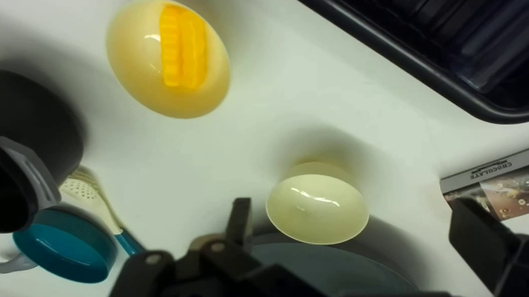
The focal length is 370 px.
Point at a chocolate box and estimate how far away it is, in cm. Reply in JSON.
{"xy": [518, 182], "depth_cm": 25.1}
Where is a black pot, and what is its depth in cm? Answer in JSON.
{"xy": [30, 116], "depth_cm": 28.0}
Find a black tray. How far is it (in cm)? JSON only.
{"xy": [397, 54], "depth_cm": 20.9}
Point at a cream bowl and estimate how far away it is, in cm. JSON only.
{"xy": [131, 66], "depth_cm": 25.2}
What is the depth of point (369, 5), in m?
0.21
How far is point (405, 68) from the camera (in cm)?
21.5
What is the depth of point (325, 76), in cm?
25.9
